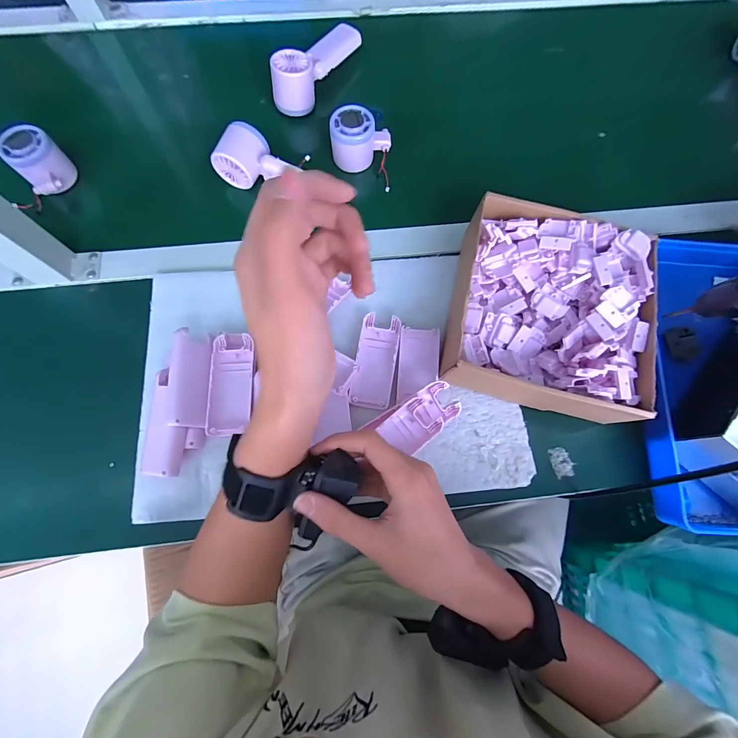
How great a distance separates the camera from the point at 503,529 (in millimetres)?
515

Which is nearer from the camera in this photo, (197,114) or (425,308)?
(425,308)

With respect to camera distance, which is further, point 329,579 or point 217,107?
point 217,107

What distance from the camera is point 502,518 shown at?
515 mm

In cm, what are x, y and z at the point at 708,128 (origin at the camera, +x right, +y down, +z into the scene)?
(55.8, -39.6, 60.2)

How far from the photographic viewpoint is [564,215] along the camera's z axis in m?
0.395

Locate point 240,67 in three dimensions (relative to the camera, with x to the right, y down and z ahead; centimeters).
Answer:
(-26.2, -61.6, 74.9)

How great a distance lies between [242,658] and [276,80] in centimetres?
62.9

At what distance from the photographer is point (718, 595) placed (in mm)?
360

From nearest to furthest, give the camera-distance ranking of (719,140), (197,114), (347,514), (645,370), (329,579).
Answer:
(347,514), (645,370), (329,579), (719,140), (197,114)

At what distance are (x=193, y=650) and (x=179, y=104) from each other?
35.50 inches

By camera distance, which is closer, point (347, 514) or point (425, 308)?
point (347, 514)

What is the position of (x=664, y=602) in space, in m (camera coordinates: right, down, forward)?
(0.333, 0.264, 0.413)

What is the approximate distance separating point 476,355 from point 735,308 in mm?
199

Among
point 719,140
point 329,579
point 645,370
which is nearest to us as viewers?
point 645,370

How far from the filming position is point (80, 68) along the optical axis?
0.665 m

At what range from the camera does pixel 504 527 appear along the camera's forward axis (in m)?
0.515

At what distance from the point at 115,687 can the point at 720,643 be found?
0.524 meters

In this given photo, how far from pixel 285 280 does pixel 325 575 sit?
0.425 meters

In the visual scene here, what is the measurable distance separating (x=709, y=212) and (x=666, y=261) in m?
0.074

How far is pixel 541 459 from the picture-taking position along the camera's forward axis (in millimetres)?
389

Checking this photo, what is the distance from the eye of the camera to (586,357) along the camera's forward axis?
353 millimetres

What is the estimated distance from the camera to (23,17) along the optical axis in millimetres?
561
